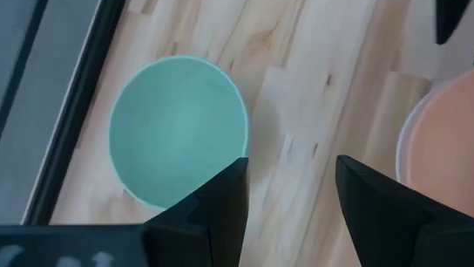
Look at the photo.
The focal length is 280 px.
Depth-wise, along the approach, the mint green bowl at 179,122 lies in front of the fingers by 223mm.
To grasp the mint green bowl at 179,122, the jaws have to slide left.
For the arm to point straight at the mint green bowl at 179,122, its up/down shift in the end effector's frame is 64mm down.
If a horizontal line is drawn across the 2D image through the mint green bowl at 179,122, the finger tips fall below it.
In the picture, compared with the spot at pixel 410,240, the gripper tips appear higher.
